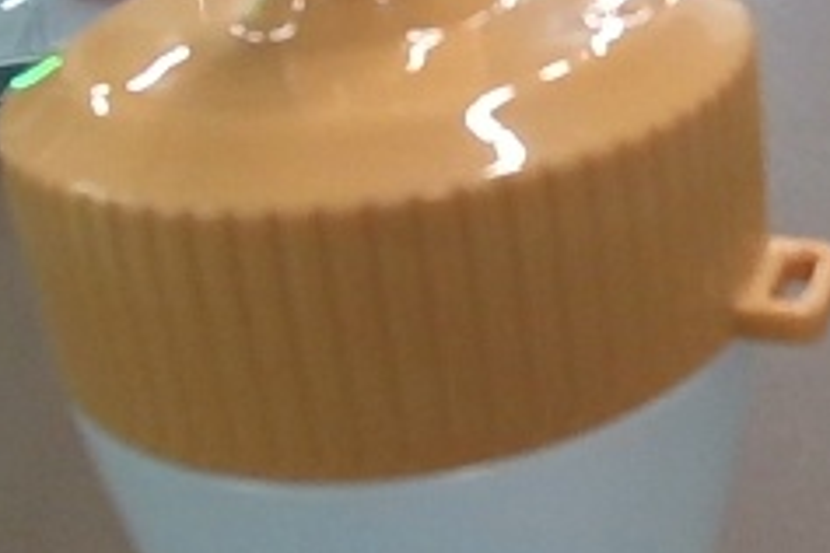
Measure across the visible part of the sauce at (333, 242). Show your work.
True size: about 4.7 cm
Endpoints: (57, 344), (758, 87)
Apparent size = sqrt((758 - 57)^2 + (344 - 87)^2) = 747 px
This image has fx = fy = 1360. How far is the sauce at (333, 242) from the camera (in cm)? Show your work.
Depth = focal length * true size / apparent size = 1360 * 4.7 / 747 = 8.6 cm
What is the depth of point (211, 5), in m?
0.090
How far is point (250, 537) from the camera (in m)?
0.086
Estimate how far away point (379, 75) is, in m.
0.081
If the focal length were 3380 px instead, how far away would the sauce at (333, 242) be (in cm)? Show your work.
Depth = focal length * true size / apparent size = 3380 * 4.7 / 747 = 21.3 cm
